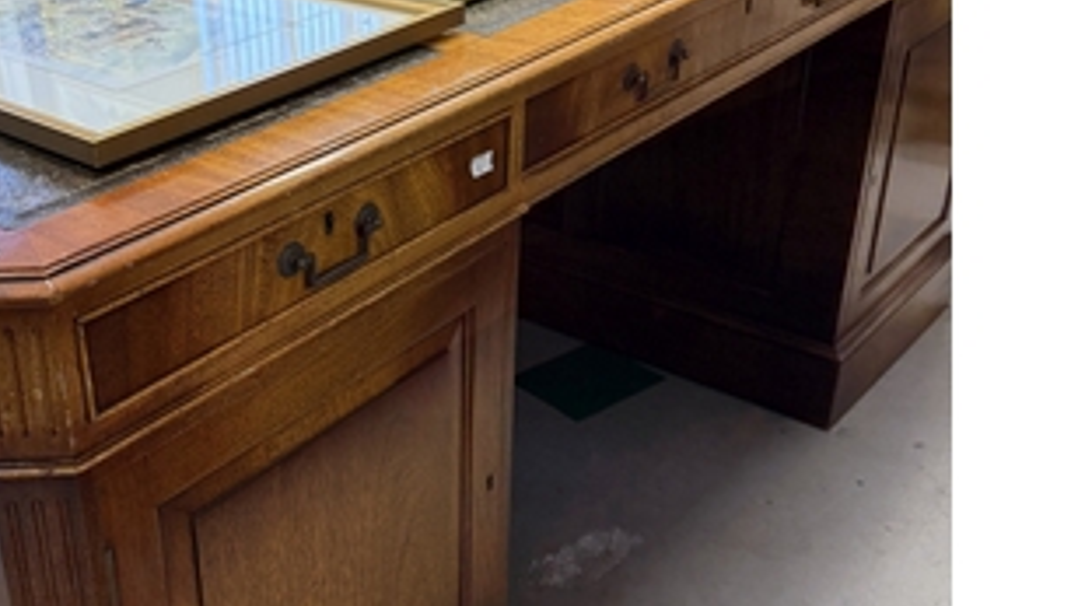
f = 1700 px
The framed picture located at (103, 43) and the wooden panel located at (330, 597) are 53.4 cm apart.
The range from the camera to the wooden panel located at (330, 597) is 153.9 cm.
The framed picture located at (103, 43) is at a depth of 145.2 cm.
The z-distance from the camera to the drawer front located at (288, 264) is 129.0 cm.
